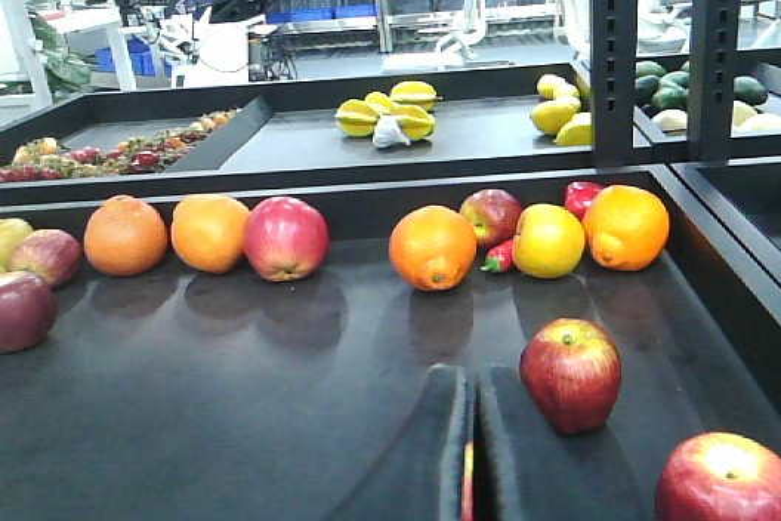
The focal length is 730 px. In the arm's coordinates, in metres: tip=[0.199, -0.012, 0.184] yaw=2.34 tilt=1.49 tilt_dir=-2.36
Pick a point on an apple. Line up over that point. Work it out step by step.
Apple: at (728, 498)
Where the gripper would land: below the picture
Gap right in the picture ≈ 0.130 m
Gap up in the picture ≈ 0.194 m
Picture right, in the arm's axes = (cos(yaw), sin(yaw)) = (cos(2.34), sin(2.34)) = (-0.696, 0.718)
Picture up, in the arm's axes = (-sin(yaw), cos(yaw)) = (-0.718, -0.696)
Move = gap right · picture right + gap up · picture up = 0.130 · (-0.696, 0.718) + 0.194 · (-0.718, -0.696) = (-0.230, -0.042) m
Goal = tip + move = (0.199, -0.012) + (-0.230, -0.042) = (-0.031, -0.054) m
Length of the move = √((-0.230)² + (-0.042)²) = 0.234 m
Lined up to begin with (within 0.02 m)? 0.234 ≥ 0.02, so no
